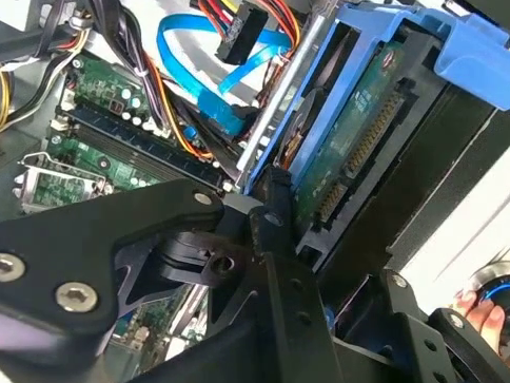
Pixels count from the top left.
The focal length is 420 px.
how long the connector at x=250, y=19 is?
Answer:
0.024 m
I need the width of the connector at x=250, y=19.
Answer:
0.012 m
